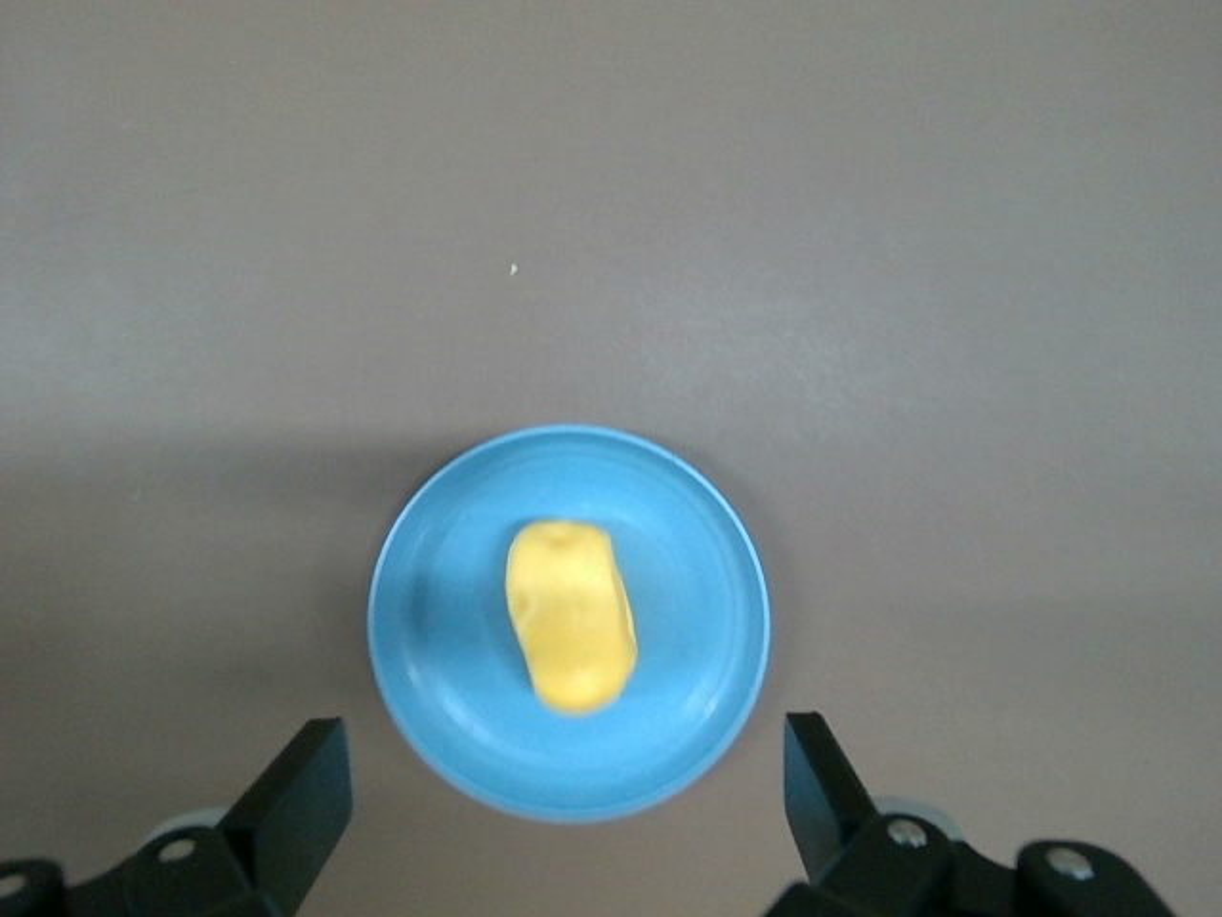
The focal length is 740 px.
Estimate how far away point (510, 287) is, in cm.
37.0
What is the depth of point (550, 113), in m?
0.364
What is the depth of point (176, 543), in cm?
38.0
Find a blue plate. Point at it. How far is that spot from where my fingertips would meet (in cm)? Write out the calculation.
Where the fingertips would meet: at (567, 730), depth ≈ 16.4 cm
Blue plate: at (451, 677), depth ≈ 37.7 cm
Ahead = object depth − fingertip depth = 37.7 − 16.4 = 21.3 cm
Right of the fingertips ≈ -7.3 cm
Down from the fingertips ≈ 5.0 cm
Distance = √(ahead² + right² + down²) = √(21.3² + (-7.3)² + 5.0²) = 23.1 cm
